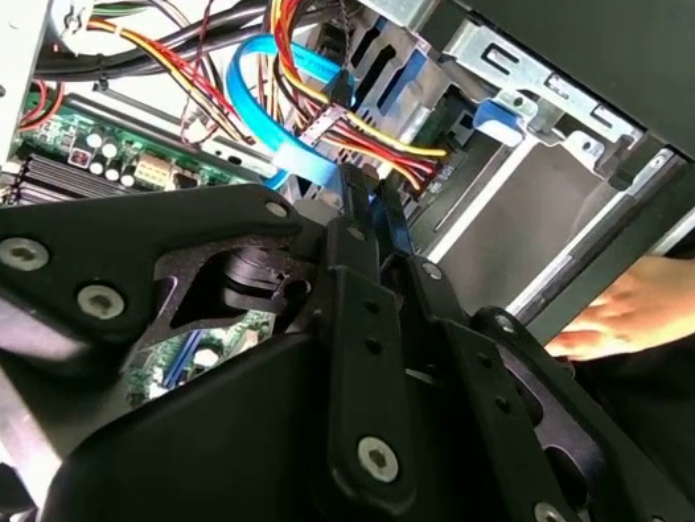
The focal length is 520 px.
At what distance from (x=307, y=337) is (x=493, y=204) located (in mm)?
217

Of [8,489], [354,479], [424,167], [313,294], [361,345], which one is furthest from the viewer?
[8,489]

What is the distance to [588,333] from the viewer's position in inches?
18.13

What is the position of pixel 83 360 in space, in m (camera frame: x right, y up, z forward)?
(-0.034, -0.013, 0.066)

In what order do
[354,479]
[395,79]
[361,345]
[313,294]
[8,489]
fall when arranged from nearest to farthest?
1. [354,479]
2. [361,345]
3. [313,294]
4. [395,79]
5. [8,489]

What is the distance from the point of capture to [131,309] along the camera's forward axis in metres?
0.070

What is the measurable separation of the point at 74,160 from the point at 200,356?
0.614ft

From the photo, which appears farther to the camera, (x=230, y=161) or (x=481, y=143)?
(x=230, y=161)

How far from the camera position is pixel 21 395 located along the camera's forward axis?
0.064 meters

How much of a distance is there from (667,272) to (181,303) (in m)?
0.474

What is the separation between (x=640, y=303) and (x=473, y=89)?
1.173 ft

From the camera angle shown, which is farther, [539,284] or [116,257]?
[539,284]

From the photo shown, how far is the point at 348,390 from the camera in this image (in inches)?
2.90

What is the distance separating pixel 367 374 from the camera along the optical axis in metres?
0.079

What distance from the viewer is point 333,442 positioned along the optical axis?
6.5 centimetres

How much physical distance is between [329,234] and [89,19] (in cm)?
17.5

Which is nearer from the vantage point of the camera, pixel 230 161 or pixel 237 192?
pixel 237 192

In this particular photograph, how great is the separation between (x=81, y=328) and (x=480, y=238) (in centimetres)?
24.8

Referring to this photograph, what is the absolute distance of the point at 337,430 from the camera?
0.219 ft

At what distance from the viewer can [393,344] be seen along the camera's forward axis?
89 millimetres

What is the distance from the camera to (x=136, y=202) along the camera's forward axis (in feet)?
0.294

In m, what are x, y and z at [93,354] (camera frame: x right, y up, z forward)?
(-0.032, -0.012, 0.066)

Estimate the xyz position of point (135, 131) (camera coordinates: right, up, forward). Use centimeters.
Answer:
(-12.5, 7.6, 29.9)
